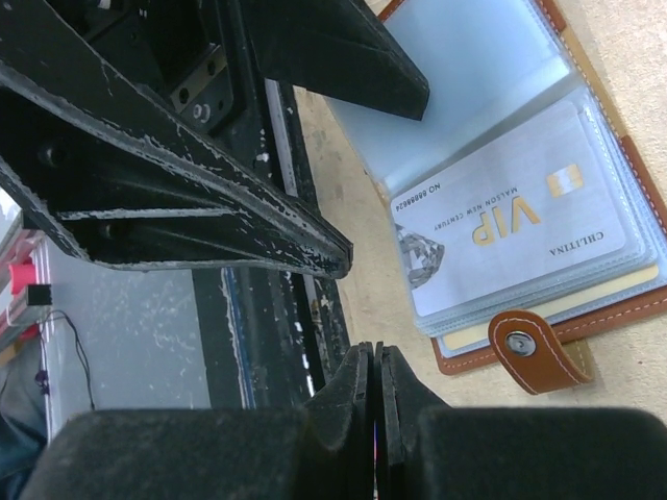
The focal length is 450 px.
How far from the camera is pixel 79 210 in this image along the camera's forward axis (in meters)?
0.134

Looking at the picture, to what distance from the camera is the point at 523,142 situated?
157 mm

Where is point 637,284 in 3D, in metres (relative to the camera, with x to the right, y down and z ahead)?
(0.097, 0.011, 0.134)

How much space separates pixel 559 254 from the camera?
0.145m

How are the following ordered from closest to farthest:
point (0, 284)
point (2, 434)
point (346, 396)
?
point (346, 396) → point (0, 284) → point (2, 434)

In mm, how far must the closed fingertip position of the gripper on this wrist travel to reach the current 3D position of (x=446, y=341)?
54

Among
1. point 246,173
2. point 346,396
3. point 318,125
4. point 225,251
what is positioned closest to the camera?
point 346,396

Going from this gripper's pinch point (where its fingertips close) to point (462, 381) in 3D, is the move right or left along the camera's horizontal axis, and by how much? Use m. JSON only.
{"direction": "right", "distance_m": 0.042}

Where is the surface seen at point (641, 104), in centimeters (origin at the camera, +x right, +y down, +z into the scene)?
(10.3, -4.9, 14.1)

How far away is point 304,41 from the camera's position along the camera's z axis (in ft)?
0.581

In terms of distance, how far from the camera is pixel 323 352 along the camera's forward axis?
0.260 meters

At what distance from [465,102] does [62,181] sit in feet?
0.452

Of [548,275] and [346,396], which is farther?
[548,275]

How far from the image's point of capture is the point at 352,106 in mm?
216

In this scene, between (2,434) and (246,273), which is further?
(2,434)

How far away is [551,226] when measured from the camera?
148 millimetres

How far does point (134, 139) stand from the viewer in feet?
0.350

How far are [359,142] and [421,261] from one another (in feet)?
0.220

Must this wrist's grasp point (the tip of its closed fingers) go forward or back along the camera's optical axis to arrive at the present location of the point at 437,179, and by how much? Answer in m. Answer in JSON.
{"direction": "forward", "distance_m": 0.041}

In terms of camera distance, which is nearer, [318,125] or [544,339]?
[544,339]

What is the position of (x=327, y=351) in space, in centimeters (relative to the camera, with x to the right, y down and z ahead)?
(-0.3, 5.8, 25.8)

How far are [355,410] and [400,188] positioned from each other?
135mm

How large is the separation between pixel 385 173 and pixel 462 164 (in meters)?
0.041

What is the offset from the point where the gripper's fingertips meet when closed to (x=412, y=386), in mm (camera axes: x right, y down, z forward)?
(4, -8, -49)

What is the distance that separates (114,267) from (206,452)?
132 millimetres

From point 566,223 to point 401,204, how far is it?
7.4 centimetres

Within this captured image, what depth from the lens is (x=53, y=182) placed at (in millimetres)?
127
